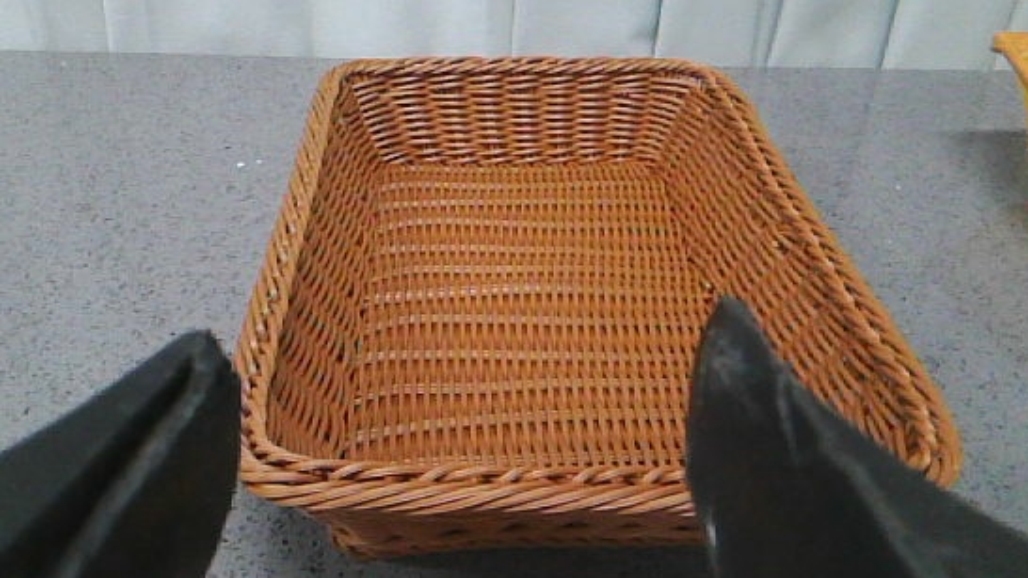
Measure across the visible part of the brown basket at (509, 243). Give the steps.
Real size: about 24.3 cm
Opposite edges: (249, 312), (868, 290)
Apparent size = sqrt((868 - 249)^2 + (312 - 290)^2) = 619 px
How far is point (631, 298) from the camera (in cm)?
45.6
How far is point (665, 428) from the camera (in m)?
0.38
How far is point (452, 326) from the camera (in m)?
0.43
